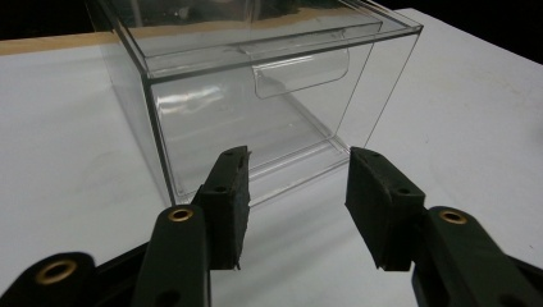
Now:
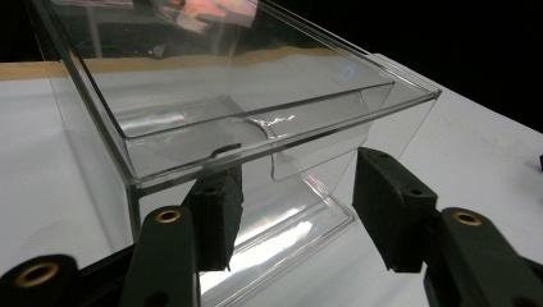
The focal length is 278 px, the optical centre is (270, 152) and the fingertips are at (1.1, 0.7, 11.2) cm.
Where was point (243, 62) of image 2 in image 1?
[263, 25]
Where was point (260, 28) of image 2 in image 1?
out of view
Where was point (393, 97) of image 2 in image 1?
[374, 32]
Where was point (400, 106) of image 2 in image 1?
[372, 38]
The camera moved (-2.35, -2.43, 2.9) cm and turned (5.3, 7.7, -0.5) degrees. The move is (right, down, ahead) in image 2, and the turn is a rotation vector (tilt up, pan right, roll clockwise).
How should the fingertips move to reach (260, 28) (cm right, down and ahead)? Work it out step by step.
Match in image 1: out of view, so can't triangulate
Depth ≈ 24.0 cm
Right of the camera = (x - centre x) × depth / focal length = (260 - 270) × 24.0 / 278 = -0.9 cm
Down from the camera = (y - centre y) × depth / focal length = (28 - 152) × 24.0 / 278 = -10.7 cm
Offset = (right, down, depth) - fingertips = (-0.9, -10.7, 24.0) - (1.1, 0.7, 11.2) = (-2.0, -11.4, 12.8) cm
Between the fingers? no
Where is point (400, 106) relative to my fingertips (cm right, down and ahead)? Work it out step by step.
Match in image 1: (372, 38)
Lens distortion: small
Corrected for the turn = (372, 38) rotated by (-5.3, -7.7, 0.5) degrees = (330, 71)
Shift in x = 330 - 400 = -70 px
Pixels from centre = 330 - 270 = 60 px
Depth = (focal length × move right - pixels from centre × move ahead) / shift = (278 × (-2.35) - 60 × 2.9) / (-70) = (-653.3 - 174) / (-70) = -827.3 / (-70) = 11.8 cm
Right of the camera = (x - centre x) × depth / focal length = (400 - 270) × 11.8 / 278 = 5.5 cm
Down from the camera = (y - centre y) × depth / focal length = (106 - 152) × 11.8 / 278 = -2.0 cm
Offset = (right, down, depth) - fingertips = (5.5, -2.0, 11.8) - (1.1, 0.7, 11.2) = (4.4, -2.7, 0.6) cm
Between the fingers? no
